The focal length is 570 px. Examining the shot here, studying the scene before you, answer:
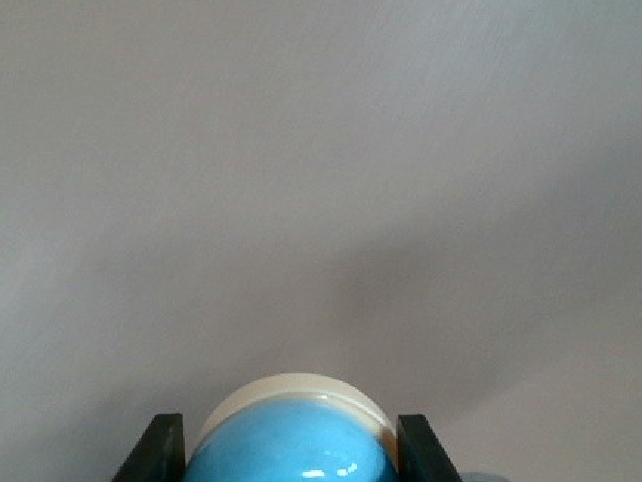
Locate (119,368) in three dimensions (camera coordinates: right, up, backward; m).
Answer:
(-0.083, -0.053, -0.237)

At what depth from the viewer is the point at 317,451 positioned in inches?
5.06

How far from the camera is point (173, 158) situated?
226 millimetres

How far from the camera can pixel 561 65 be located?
220mm

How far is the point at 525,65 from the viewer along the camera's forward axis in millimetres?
220

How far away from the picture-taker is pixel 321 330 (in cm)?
23.4

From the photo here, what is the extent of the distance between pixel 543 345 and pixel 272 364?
11.1cm

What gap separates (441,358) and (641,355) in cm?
8.3

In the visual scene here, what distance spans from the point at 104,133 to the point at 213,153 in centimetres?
4.4

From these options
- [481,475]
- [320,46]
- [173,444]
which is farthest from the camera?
[481,475]

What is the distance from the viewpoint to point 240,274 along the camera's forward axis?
9.12 inches

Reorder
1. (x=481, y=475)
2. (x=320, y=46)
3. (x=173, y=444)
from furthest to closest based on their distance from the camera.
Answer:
(x=481, y=475) → (x=320, y=46) → (x=173, y=444)

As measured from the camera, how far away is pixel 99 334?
235 mm

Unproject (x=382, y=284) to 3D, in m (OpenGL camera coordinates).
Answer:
(0.025, -0.018, -0.232)

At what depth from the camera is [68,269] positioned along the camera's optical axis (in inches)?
9.14

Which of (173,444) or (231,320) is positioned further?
(231,320)

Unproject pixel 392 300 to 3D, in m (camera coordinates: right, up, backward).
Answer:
(0.029, -0.024, -0.232)

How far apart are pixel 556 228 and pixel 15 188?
21.7 centimetres

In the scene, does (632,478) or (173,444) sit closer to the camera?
(173,444)

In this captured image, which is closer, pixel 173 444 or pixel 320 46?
pixel 173 444

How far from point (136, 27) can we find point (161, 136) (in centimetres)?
4.3

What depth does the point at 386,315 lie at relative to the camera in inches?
9.18

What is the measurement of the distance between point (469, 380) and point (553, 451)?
0.048m
